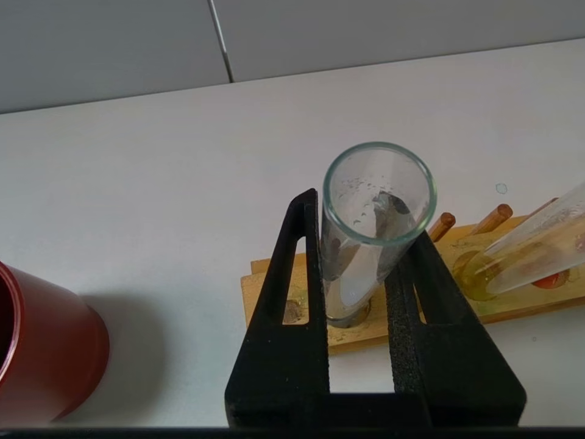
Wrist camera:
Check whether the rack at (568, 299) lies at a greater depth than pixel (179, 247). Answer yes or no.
No.
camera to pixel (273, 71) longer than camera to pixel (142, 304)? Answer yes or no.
Yes.
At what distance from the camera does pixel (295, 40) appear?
0.295 metres.
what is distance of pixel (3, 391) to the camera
0.159 metres.
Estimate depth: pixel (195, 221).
0.281 metres.
